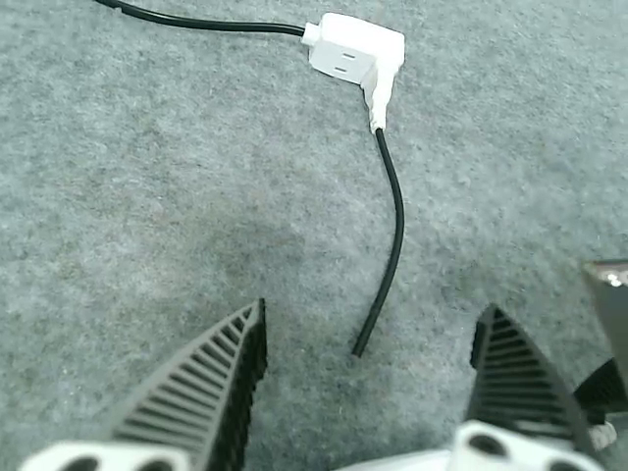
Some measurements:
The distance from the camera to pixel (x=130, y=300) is 16 cm.
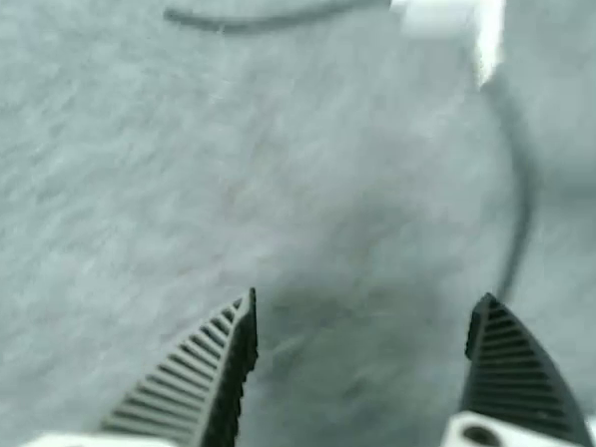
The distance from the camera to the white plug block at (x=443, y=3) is 24 cm.
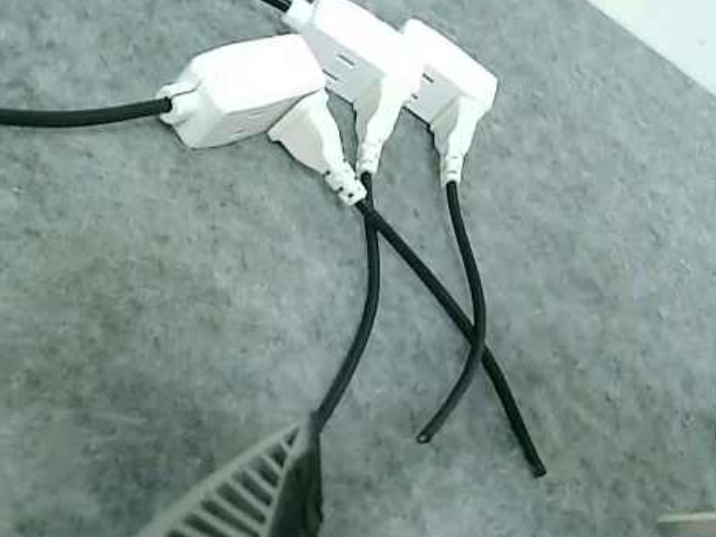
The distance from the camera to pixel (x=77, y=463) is 17 cm.
